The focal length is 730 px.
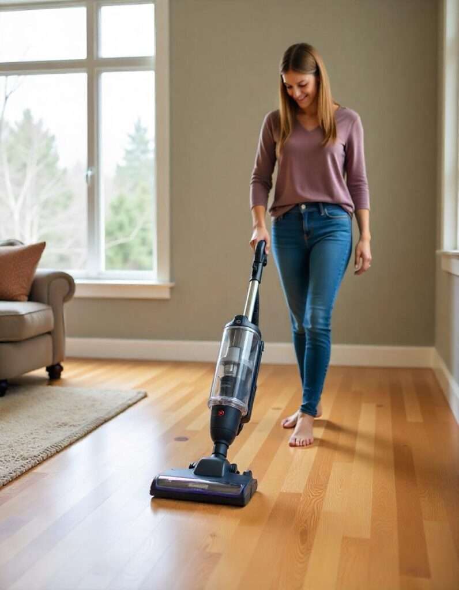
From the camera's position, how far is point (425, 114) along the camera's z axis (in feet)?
13.9

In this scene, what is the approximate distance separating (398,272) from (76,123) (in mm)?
2279

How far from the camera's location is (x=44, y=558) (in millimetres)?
1607

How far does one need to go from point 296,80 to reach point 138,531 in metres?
1.60

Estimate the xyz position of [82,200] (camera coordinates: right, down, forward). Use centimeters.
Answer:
(-96, -62, 479)

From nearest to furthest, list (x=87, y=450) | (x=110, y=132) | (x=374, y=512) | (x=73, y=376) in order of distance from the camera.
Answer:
(x=374, y=512) < (x=87, y=450) < (x=73, y=376) < (x=110, y=132)

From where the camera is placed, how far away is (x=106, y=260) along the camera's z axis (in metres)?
4.78

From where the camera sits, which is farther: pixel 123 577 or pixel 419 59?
pixel 419 59

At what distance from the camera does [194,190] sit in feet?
14.9

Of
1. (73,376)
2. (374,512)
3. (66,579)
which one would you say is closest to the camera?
(66,579)

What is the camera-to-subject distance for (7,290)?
12.1ft

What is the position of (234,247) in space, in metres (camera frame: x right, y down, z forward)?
(0.03, -0.29, 4.50)

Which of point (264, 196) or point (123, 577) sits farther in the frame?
point (264, 196)

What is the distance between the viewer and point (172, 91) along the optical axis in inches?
178

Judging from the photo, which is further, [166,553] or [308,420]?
[308,420]

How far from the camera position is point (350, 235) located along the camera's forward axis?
2693mm

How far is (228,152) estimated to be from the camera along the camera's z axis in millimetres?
4473

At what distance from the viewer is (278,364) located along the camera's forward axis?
175 inches

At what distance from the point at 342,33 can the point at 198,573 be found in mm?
3549

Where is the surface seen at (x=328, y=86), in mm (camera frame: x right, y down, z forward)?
(354, -749, 2615)

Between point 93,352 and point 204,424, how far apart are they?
1958 millimetres

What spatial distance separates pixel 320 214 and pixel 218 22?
2.29m

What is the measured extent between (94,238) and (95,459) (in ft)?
8.35
